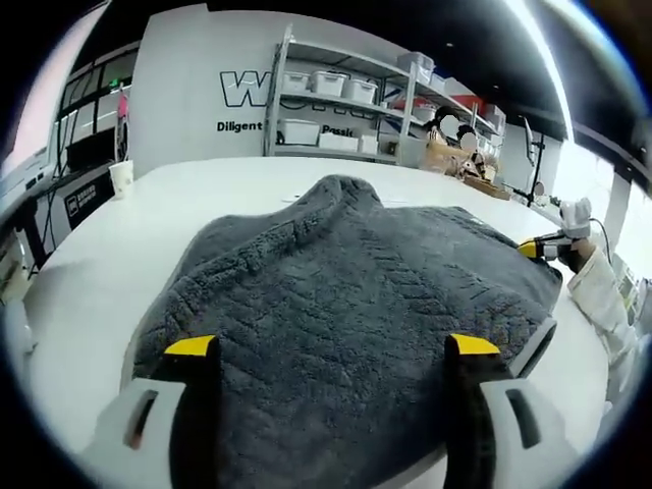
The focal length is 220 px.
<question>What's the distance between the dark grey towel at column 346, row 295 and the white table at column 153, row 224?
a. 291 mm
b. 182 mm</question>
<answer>a.</answer>
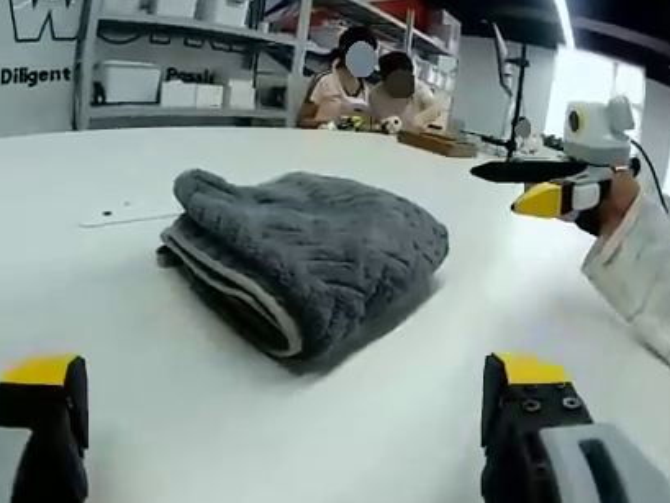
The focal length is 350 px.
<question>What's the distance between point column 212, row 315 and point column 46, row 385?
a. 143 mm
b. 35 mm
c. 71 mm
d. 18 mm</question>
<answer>a.</answer>
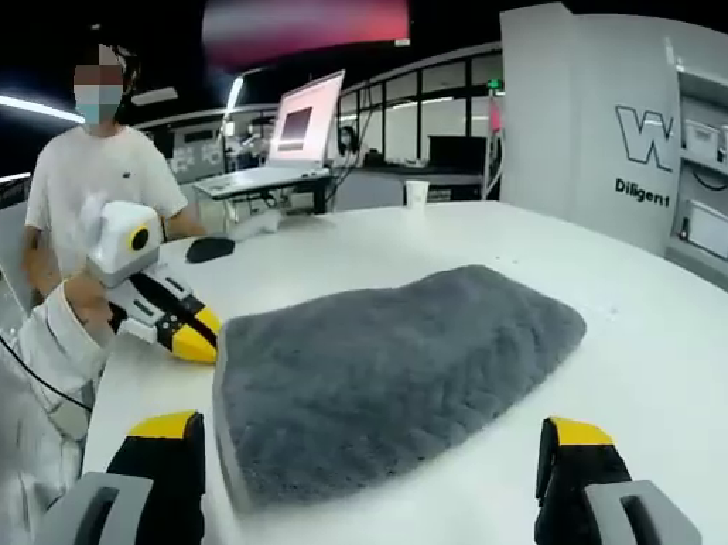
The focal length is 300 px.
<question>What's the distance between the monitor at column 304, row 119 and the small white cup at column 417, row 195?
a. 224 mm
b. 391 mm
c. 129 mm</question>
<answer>b.</answer>
